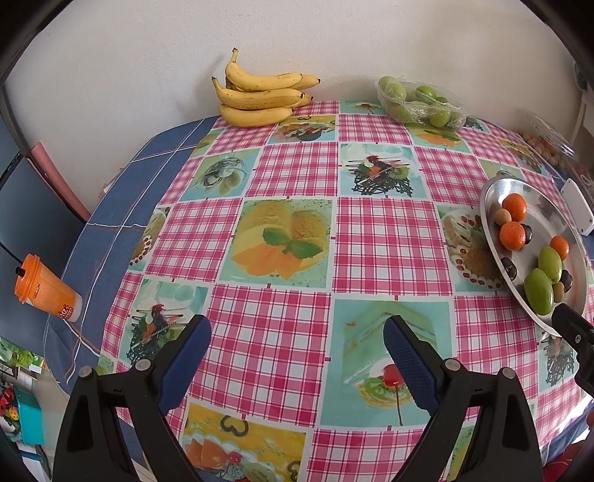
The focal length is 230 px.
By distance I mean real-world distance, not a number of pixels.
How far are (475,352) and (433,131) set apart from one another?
375 millimetres

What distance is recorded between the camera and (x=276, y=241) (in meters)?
0.25

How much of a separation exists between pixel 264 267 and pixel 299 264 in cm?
3.6

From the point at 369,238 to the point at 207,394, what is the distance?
0.23 m

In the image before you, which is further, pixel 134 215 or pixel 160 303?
pixel 134 215

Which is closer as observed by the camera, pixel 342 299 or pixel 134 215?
pixel 342 299

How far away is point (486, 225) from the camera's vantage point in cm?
17.8

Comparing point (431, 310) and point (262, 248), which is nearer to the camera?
point (431, 310)

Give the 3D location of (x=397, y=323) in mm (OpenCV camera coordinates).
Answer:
(48, 32, 97)

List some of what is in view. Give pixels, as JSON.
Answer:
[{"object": "orange cup", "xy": [45, 289]}, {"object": "plate", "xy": [498, 193]}]

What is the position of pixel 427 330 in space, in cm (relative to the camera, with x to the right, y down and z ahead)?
(11.8, 6.8, 17.2)

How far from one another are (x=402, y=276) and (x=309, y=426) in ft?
0.53

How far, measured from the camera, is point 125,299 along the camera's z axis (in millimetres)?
243

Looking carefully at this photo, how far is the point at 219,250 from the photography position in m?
0.26

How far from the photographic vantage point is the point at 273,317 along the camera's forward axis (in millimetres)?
205

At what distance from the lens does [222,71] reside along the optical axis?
0.40m

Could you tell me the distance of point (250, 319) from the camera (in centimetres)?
20.7

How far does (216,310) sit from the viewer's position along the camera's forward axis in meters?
0.22
